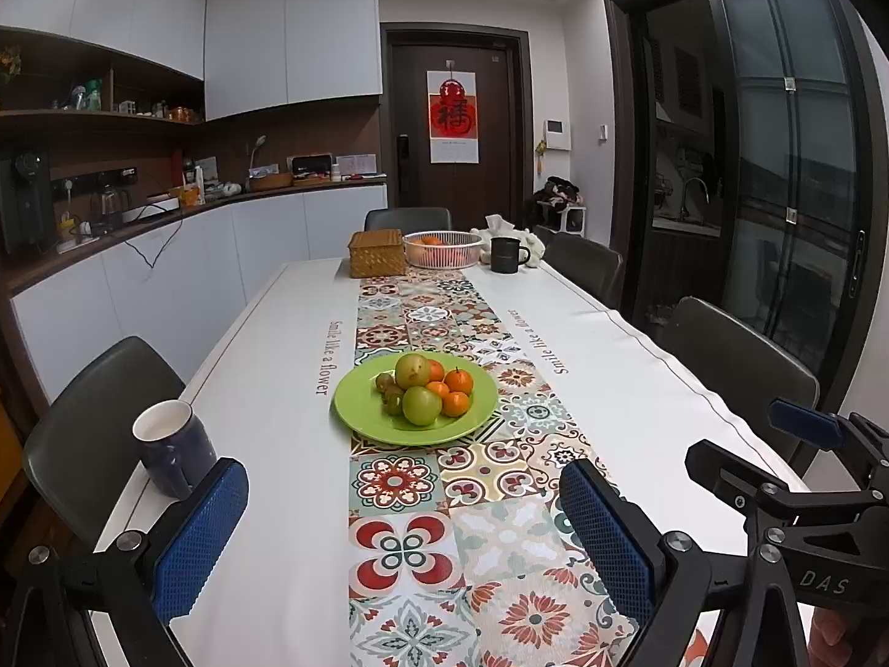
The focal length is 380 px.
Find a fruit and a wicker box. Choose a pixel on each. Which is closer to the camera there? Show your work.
Fruit: pixel (419, 403), depth ≈ 45.1 cm
Wicker box: pixel (375, 250), depth ≈ 103.5 cm
Depths: 45.1 < 103.5
Answer: fruit
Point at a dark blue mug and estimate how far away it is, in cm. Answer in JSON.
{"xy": [177, 450], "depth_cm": 33.8}
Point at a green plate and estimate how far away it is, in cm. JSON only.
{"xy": [358, 401], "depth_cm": 51.0}
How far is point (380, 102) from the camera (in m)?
1.928
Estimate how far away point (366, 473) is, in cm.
40.7
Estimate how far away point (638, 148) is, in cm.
155.6
